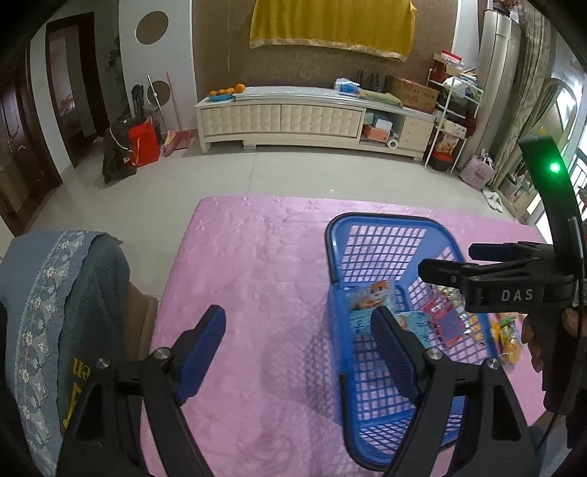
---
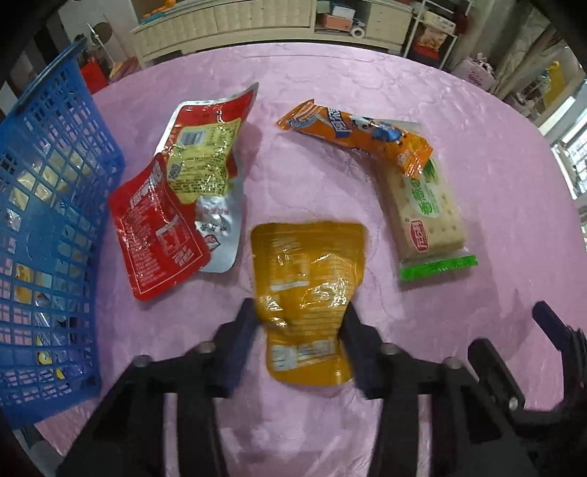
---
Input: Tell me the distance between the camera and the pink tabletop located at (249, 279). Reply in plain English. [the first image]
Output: The pink tabletop located at (249, 279) is at a depth of 12.8 in.
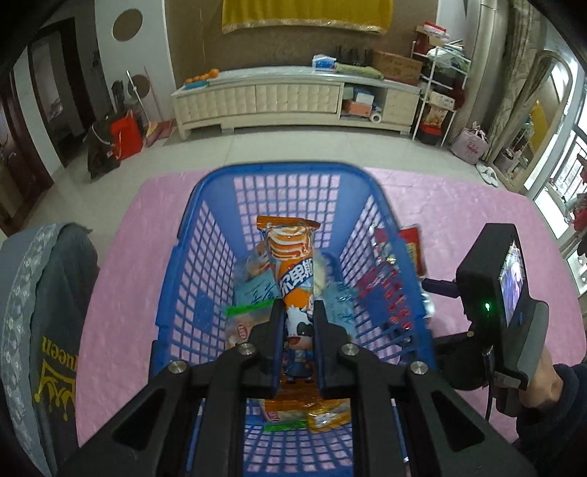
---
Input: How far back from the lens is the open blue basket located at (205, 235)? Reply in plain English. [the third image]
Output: The z-distance from the camera to the open blue basket located at (205, 235) is 7.7 in.
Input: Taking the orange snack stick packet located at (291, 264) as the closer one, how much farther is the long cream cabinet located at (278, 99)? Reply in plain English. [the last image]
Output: Seen from the camera, the long cream cabinet located at (278, 99) lies further off than the orange snack stick packet located at (291, 264) by about 42.3 in.
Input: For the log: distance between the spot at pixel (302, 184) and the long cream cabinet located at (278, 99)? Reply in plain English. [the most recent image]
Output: distance from the spot at pixel (302, 184) to the long cream cabinet located at (278, 99) is roughly 50.1 in
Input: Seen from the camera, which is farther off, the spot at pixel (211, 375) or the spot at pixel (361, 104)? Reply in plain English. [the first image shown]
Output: Comparing the spot at pixel (211, 375) with the spot at pixel (361, 104), the object at greater depth is the spot at pixel (361, 104).
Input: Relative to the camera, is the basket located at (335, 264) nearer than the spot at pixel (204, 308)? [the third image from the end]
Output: Yes
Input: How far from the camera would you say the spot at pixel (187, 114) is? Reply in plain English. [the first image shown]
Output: The spot at pixel (187, 114) is at a depth of 57.5 in.
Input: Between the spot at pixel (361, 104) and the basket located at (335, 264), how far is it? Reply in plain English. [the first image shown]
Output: The basket located at (335, 264) and the spot at pixel (361, 104) are 54.0 in apart.
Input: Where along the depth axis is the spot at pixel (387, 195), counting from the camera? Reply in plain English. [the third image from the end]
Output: From where the picture was taken, the spot at pixel (387, 195) is about 46.6 in away.
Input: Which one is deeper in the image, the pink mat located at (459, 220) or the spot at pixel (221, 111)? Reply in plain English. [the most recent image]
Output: Of the two, the spot at pixel (221, 111) and the pink mat located at (459, 220), the farther is the spot at pixel (221, 111).
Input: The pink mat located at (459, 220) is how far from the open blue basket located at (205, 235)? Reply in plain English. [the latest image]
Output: Going straight from the open blue basket located at (205, 235) to the pink mat located at (459, 220) covers 16.5 in.
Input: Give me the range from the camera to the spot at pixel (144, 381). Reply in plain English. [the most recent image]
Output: The image puts the spot at pixel (144, 381) at a depth of 7.1 in.
